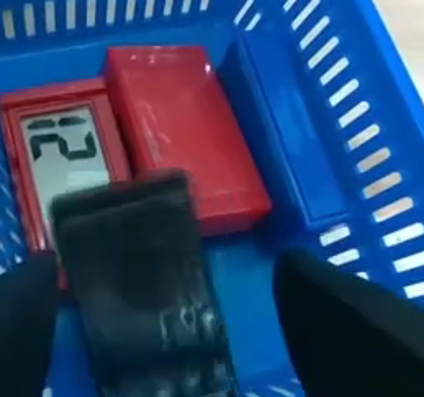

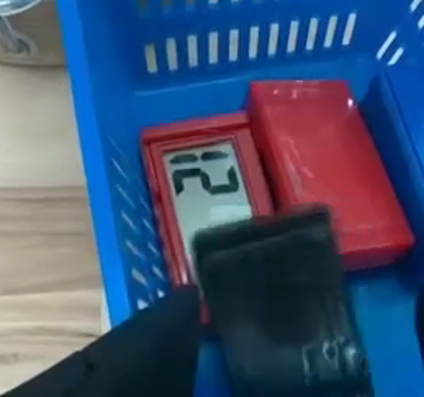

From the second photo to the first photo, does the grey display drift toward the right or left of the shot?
left
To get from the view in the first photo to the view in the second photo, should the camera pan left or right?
left
